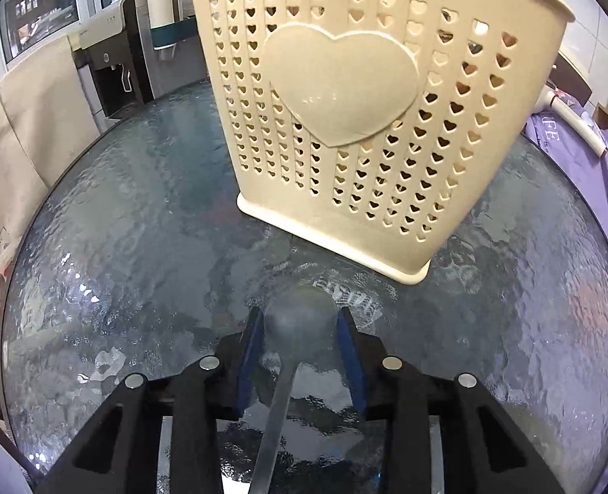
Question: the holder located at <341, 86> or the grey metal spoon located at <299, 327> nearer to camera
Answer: the holder

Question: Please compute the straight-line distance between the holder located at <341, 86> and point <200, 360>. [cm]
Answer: 10.6 centimetres

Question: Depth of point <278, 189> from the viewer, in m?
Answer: 0.143 metres

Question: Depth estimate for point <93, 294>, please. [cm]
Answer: 13.0 centimetres

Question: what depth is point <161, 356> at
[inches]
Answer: 4.5 inches

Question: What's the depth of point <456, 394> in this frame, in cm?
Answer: 6.0 centimetres

